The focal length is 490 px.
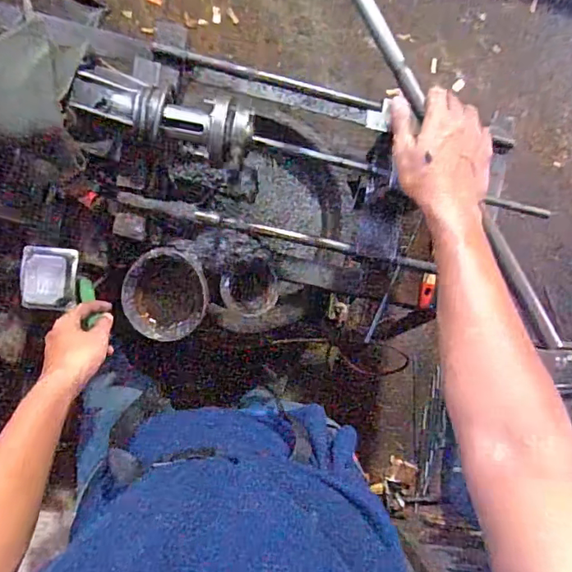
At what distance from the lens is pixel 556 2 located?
1.413 metres

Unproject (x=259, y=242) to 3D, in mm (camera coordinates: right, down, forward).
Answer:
(-36, -58, 679)

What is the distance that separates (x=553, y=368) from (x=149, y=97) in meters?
0.965

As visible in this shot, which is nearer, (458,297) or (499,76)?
(458,297)

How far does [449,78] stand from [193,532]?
58.04 inches

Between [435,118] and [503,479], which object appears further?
[435,118]

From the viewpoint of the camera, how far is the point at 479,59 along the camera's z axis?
4.796 feet

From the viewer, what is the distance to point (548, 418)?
34.4 cm

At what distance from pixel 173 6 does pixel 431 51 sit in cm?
72.9

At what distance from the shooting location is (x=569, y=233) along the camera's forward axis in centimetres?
143.3

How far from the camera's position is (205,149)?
61.8 centimetres

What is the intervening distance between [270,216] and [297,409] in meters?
0.752

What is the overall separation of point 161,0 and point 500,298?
1.300 metres

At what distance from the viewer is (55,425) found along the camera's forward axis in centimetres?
47.2

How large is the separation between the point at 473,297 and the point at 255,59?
3.788ft

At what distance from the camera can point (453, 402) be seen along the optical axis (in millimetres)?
387

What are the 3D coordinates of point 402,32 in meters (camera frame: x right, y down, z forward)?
(0.335, -0.724, 1.427)

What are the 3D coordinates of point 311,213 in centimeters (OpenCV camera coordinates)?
(6.4, -18.1, 124.7)

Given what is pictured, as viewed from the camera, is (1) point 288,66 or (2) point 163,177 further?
(1) point 288,66

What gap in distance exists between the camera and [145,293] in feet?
2.263

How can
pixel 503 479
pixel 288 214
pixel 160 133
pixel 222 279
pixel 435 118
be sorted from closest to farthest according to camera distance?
pixel 503 479, pixel 435 118, pixel 160 133, pixel 222 279, pixel 288 214

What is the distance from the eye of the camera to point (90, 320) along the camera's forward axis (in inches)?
24.72

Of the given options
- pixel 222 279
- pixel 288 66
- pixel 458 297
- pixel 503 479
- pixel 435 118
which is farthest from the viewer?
pixel 288 66
